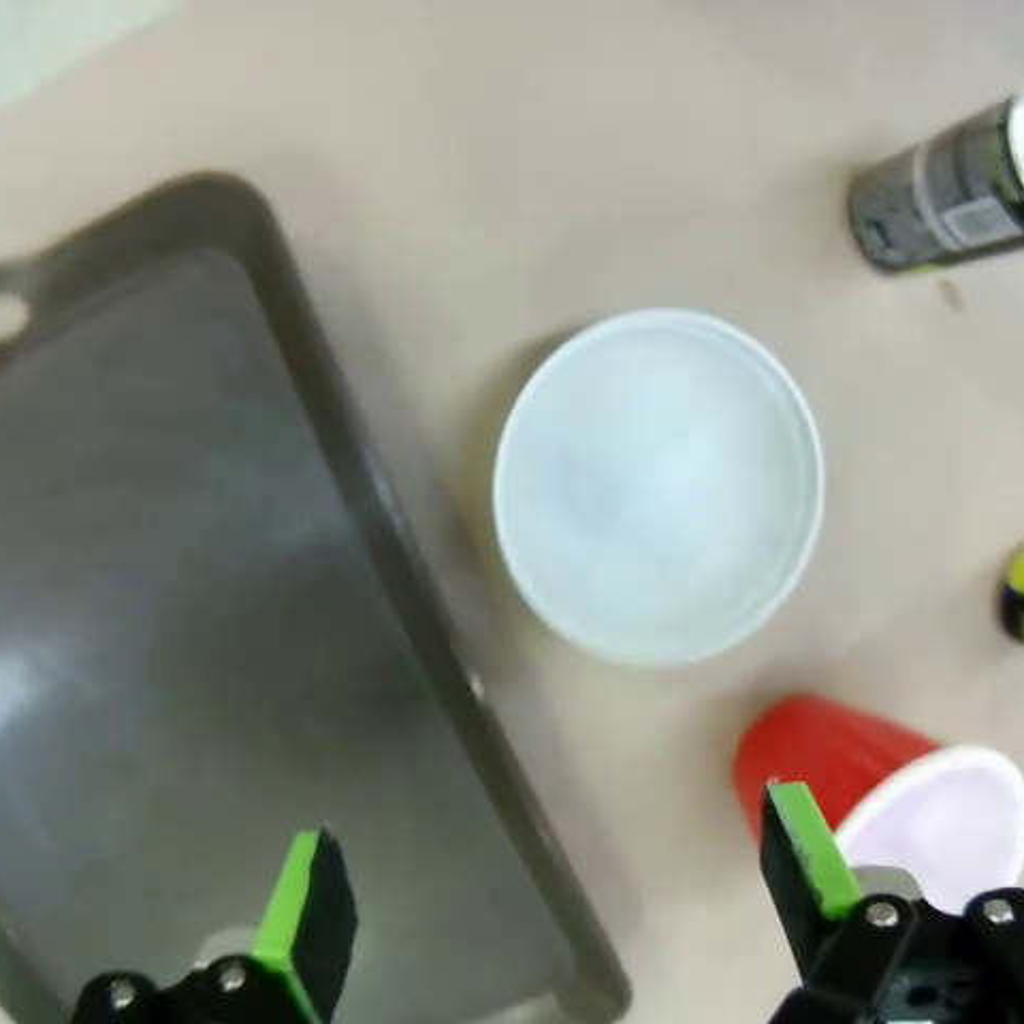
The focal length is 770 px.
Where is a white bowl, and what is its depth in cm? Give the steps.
Position in the image: (658, 468)
Endpoints: (658, 310), (658, 664)
Span in the image = 664 - 310 = 354 px
Real span ~ 13.6 cm
Depth = focal length * real span / span in the image = 770 * 13.6 / 354 = 29.6 cm
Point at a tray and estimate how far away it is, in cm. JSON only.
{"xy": [146, 641], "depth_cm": 26.1}
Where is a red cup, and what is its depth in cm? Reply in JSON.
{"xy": [813, 741], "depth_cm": 27.7}
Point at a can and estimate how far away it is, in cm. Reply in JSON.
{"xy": [1010, 180], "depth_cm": 20.6}
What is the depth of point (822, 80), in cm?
29.1
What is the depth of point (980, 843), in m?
0.241
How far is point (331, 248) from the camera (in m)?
0.259
